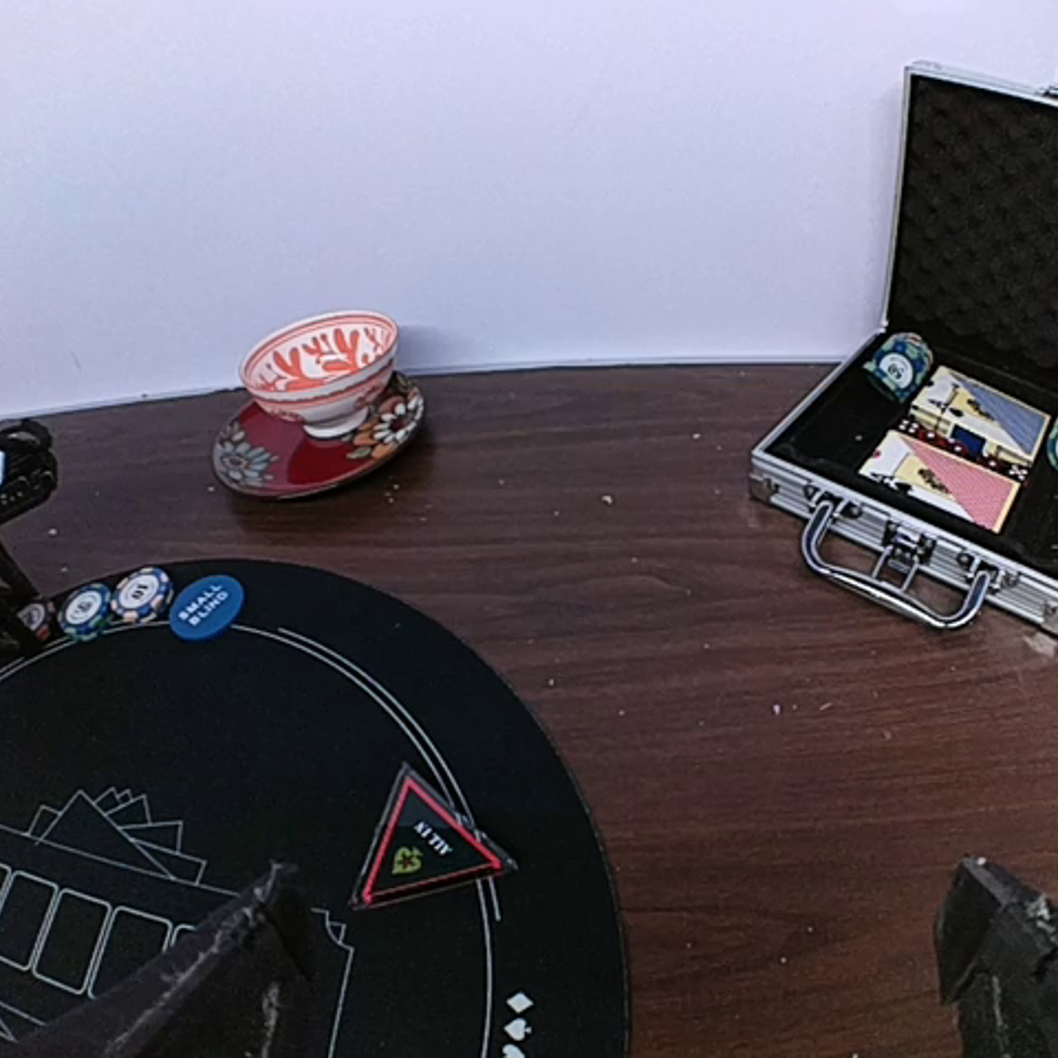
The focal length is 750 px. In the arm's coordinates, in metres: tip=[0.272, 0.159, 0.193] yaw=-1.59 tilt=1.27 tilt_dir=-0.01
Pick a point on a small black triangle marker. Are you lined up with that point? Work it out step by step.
Small black triangle marker: pixel (426, 849)
Where the gripper would land if it went straight down: below the image
Error right in the image ≈ -0.091 m
Error up in the image ≈ 0.089 m
Image right, in the arm's axes = (cos(yaw), sin(yaw)) = (cos(-1.59), sin(-1.59)) = (-0.019, -1.000)
Image up, in the arm's axes = (-sin(yaw), cos(yaw)) = (1.000, -0.019)
Move = error right × image right + error up × image up = -0.091 × (-0.019, -1.000) + 0.089 × (1.000, -0.019) = (0.091, 0.089) m
New position = tip + move = (0.272, 0.159) + (0.091, 0.089) = (0.363, 0.248) m
Distance to move = √(0.091² + 0.089²) = 0.127 m
Lined up (within 0.02 m)? 0.127 ≥ 0.02, so no
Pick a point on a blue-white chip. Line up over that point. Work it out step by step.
Blue-white chip: pixel (206, 607)
Where the gripper would land if it went straight down: below the image
Error right in the image ≈ -0.248 m
Error up in the image ≈ 0.222 m
Image right, in the arm's axes = (cos(yaw), sin(yaw)) = (cos(-1.59), sin(-1.59)) = (-0.019, -1.000)
Image up, in the arm's axes = (-sin(yaw), cos(yaw)) = (1.000, -0.019)
Move = error right × image right + error up × image up = -0.248 × (-0.019, -1.000) + 0.222 × (1.000, -0.019) = (0.227, 0.244) m
New position = tip + move = (0.272, 0.159) + (0.227, 0.244) = (0.499, 0.403) m
Distance to move = √(0.227² + 0.244²) = 0.333 m
Lined up before moving (within 0.02 m)? 0.333 ≥ 0.02, so no
